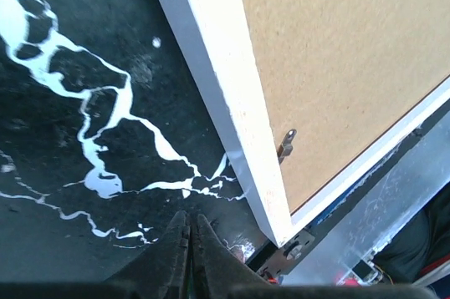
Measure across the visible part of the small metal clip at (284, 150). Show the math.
Real size ≈ 2.1 cm
Opposite edges: (278, 163), (295, 129)
Apparent size = sqrt((295 - 278)^2 + (163 - 129)^2) = 38 px
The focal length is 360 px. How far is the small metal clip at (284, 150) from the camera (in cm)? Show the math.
Depth = focal length * real size / apparent size = 360 * 2.1 / 38 = 19.9 cm
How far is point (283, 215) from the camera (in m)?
0.236
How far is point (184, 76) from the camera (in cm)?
13.1
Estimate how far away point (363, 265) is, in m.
0.705
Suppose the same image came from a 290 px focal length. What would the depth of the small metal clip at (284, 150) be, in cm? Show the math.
Depth = focal length * real size / apparent size = 290 * 2.1 / 38 = 16.0 cm
